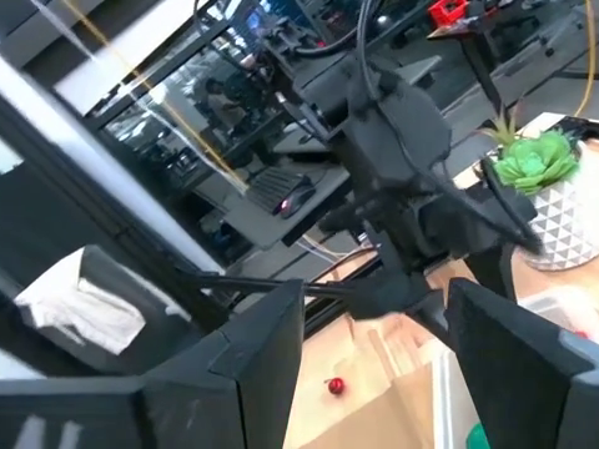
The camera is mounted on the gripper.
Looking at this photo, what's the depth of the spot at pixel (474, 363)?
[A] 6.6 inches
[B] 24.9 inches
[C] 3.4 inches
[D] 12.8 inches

[C]

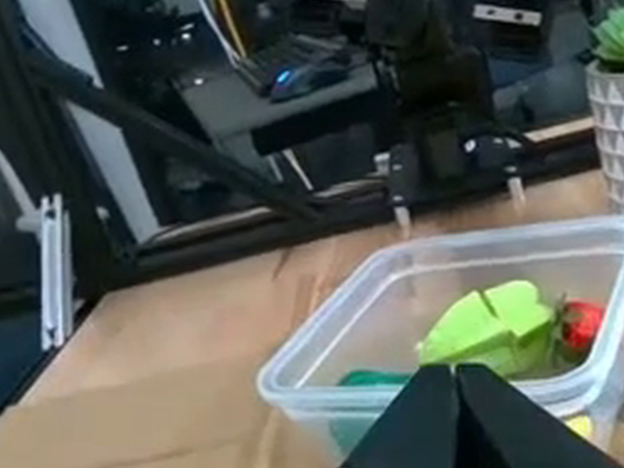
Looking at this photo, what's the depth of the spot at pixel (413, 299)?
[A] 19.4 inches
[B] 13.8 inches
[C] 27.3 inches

[A]

